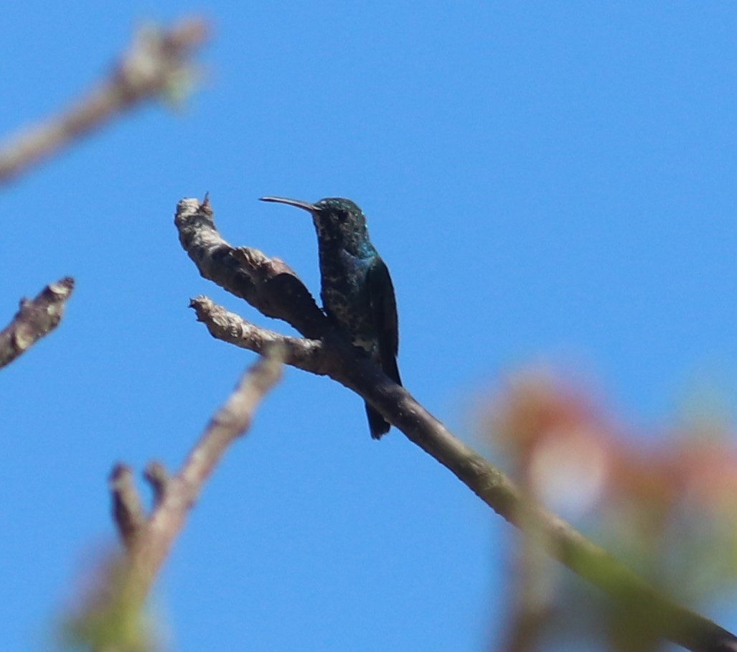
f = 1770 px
<question>How far into the scene is the spot at <356, 288>, counting from the camera in cm? No need to be exact.</question>
<answer>60 centimeters</answer>
<question>Depth reading at the hummingbird in cm? No need to be exact.</question>
<answer>60 centimeters</answer>
<question>quick q: the spot at <223, 436> under 10 centimeters from the cam?</question>
<answer>No</answer>
